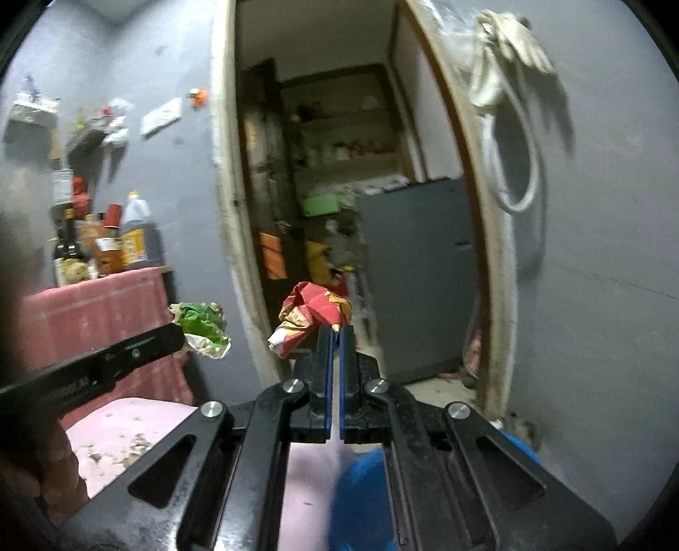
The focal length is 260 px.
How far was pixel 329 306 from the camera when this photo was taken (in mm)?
136

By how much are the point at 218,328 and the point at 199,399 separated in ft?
2.67

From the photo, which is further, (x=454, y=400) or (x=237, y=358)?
(x=454, y=400)

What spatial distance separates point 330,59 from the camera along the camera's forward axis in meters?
1.56

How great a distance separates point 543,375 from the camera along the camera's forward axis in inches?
21.78

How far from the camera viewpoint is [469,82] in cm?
52.6

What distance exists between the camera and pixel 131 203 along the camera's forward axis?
602mm

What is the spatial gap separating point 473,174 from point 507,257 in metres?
0.25

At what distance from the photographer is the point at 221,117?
620 mm

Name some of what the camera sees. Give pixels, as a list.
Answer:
- blue bin (361,500)

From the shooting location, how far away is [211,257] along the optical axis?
66.8cm

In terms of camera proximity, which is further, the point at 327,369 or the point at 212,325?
the point at 212,325

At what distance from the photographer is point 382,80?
164.1cm

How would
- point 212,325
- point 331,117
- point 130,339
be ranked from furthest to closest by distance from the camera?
point 331,117
point 212,325
point 130,339

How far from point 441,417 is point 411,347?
106.5 cm

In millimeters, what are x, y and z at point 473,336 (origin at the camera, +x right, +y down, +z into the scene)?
(593, 287, 979)

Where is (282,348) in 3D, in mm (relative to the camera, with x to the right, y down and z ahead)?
(-29, 44, 139)

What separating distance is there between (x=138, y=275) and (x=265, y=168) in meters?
1.09
